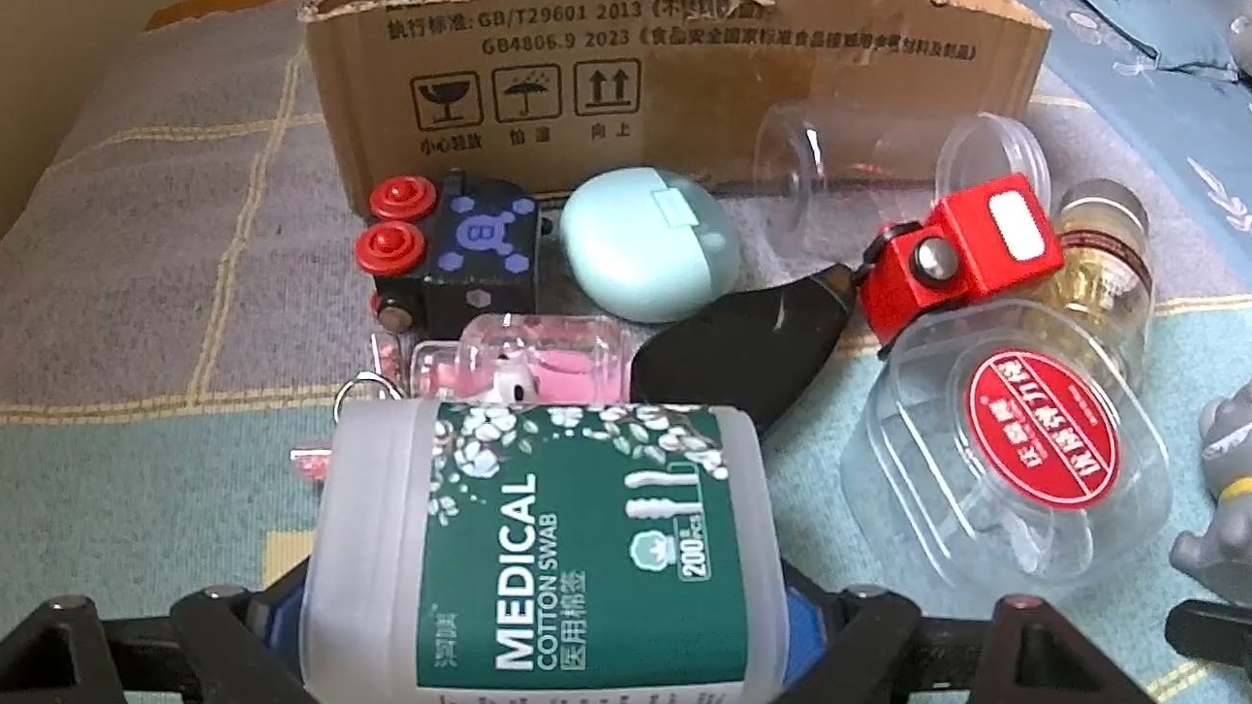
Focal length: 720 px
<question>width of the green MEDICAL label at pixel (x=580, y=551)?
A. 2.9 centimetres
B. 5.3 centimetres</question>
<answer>B</answer>
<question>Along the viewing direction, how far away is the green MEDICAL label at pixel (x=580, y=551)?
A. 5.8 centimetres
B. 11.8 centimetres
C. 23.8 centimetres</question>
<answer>B</answer>
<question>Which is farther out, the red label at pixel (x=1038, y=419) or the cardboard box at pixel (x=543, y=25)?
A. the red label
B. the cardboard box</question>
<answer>B</answer>
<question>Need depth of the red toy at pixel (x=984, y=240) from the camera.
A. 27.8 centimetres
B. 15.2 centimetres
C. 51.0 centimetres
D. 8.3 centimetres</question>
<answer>B</answer>
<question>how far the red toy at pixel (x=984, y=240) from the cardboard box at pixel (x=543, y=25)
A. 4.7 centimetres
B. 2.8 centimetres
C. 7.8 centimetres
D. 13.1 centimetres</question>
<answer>D</answer>
